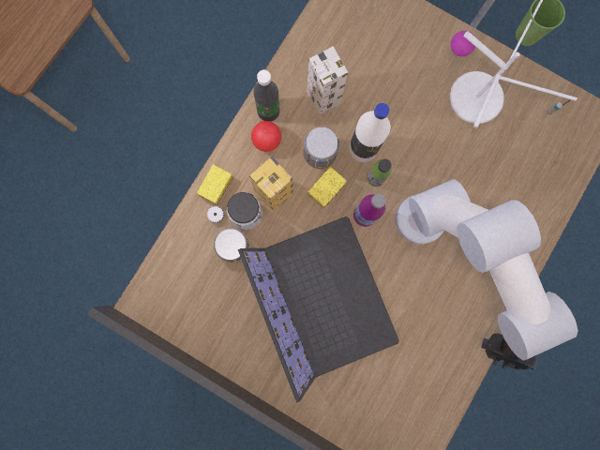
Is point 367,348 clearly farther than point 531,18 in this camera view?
Yes

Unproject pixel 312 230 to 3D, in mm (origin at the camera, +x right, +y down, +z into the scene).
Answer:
(32, 13, 1375)

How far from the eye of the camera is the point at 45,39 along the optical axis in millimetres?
1862

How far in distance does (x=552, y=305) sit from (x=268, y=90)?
75.4 cm

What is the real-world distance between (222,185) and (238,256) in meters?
0.186

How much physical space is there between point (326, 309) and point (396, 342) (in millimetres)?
192

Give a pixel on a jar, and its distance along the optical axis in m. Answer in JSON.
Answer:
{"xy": [245, 210], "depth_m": 1.276}

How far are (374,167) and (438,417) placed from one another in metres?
0.642

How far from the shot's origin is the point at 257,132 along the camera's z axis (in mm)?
1347

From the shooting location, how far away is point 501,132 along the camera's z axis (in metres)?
1.426

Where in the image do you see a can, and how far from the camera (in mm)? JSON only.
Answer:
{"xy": [230, 244], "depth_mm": 1345}

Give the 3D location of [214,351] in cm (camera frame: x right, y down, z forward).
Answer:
(-21.6, 31.7, 134.7)

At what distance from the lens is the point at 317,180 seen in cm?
140.4

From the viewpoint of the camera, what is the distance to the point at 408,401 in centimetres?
133.8

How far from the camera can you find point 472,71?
143.3 centimetres

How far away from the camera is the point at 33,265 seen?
2.223 metres

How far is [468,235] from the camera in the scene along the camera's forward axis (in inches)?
37.15

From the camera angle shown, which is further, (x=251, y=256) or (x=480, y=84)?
(x=480, y=84)

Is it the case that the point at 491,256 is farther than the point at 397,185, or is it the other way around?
the point at 397,185
